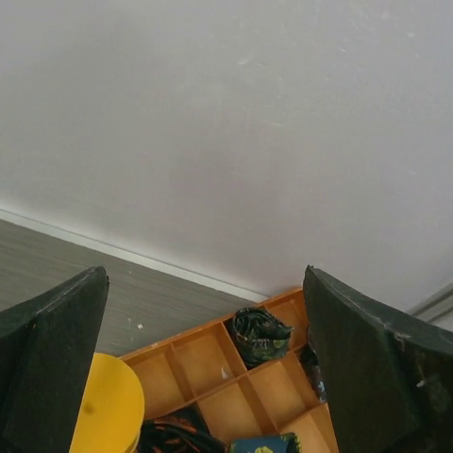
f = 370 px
Operator: How far does the hand have to reach forward to get level with the wooden tray at (196, 367) in centimeters?
Robot: 11.6 cm
Operator: Whether the wooden tray at (196, 367) is to the gripper's right. Return a boolean.
Robot: false
